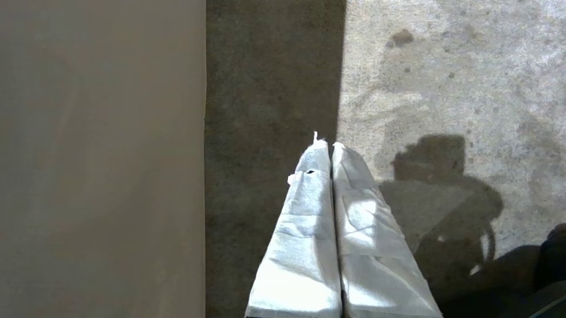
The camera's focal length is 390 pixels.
distance from camera to the surface at (394,168) in m? Round it. Return JSON.

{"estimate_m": 0.49}

distance from camera to the surface at (435,260) in m? Round it. Return JSON.

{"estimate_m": 0.51}

distance from camera to the surface at (421,232) in m? Round it. Return JSON.

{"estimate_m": 0.51}

distance from camera to the surface at (470,97) in m? Round it. Return JSON.

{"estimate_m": 0.47}

distance from camera to the surface at (560,128) in m? Round it. Return JSON.

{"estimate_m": 0.47}

distance from camera to the surface at (288,105) in m? Round it. Return JSON.

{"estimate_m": 0.49}

Work out how far the surface at (512,193) is from the camera's viewpoint. [m] Round it. Return JSON.

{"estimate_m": 0.49}

How far is the surface at (560,128) away from the surface at (470,97) in m? Round it. Return JSON.

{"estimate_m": 0.12}

